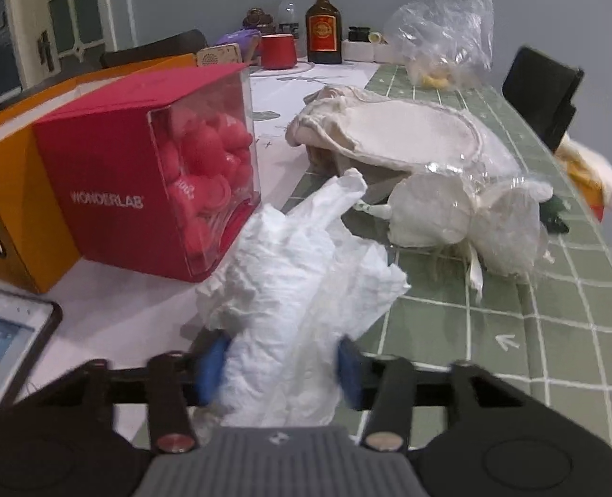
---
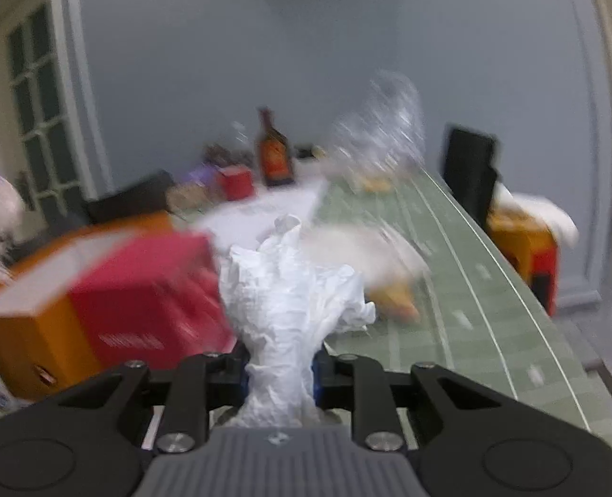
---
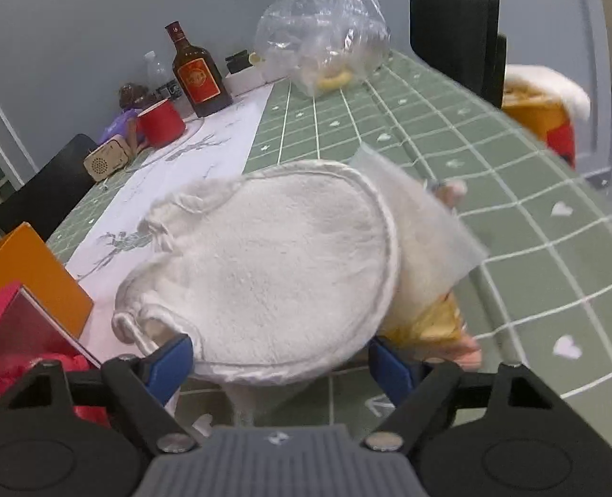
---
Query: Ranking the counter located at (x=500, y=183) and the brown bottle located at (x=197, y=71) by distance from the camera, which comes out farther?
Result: brown bottle
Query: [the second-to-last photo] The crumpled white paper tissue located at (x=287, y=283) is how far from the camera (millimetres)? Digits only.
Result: 119
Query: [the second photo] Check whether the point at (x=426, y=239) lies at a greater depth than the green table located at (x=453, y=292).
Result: Yes
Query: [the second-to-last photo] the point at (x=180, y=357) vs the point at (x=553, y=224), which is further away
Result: point at (x=553, y=224)
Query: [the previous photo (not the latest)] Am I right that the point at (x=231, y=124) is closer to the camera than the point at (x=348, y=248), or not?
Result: No
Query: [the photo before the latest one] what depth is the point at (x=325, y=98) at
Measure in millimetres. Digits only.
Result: 1121
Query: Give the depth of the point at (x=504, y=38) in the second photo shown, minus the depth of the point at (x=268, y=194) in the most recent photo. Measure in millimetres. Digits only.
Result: 767
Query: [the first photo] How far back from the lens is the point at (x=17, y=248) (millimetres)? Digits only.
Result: 180
